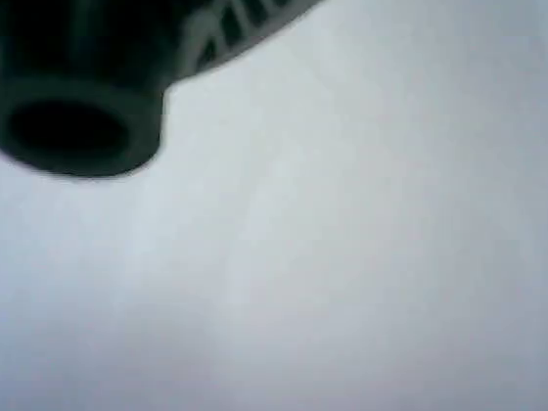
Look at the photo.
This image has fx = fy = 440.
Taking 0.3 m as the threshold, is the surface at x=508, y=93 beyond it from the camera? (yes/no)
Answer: No
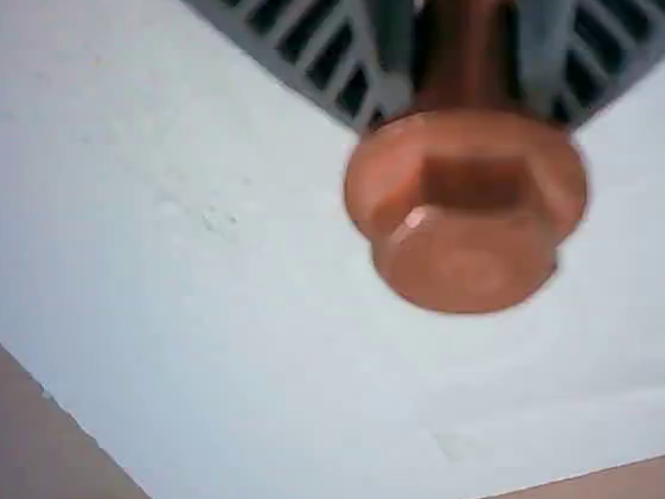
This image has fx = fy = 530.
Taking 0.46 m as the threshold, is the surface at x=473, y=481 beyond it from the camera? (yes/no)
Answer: No
